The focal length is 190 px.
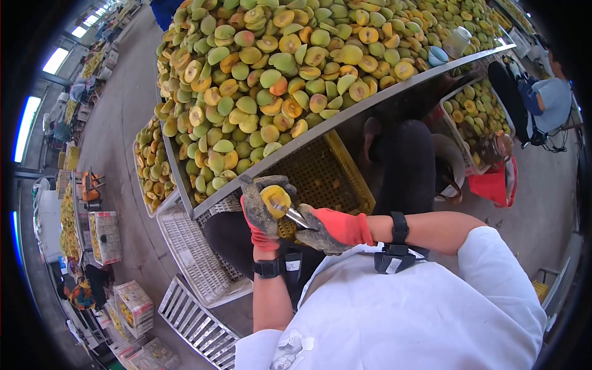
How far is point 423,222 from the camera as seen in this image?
259mm

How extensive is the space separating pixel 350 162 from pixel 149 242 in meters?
1.464

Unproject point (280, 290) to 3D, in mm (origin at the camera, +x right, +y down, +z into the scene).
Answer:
(-42, 190, 334)

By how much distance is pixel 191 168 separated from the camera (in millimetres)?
546

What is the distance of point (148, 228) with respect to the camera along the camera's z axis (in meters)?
1.065

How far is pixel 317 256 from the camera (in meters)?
0.466

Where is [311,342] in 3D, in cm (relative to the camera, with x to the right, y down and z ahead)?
(1.1, 19.5, 19.0)

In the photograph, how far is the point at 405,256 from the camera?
26.4 centimetres

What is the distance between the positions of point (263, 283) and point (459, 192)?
719mm

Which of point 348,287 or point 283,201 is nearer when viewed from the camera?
point 348,287

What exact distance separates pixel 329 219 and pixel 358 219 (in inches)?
1.89

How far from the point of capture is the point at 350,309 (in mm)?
223

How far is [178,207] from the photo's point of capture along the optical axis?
0.855m

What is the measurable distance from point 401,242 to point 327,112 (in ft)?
1.167

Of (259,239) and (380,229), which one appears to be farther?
(259,239)

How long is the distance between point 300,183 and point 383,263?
0.675 metres

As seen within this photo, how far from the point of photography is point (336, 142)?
641mm

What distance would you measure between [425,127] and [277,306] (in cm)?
52.8

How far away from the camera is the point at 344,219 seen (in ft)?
0.994

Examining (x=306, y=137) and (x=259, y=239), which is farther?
(x=306, y=137)

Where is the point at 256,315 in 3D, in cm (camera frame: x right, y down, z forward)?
(-9.2, 24.5, 31.5)

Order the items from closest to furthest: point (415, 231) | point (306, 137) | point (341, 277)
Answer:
point (415, 231) < point (341, 277) < point (306, 137)

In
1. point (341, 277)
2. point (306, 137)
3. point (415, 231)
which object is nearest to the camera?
point (415, 231)
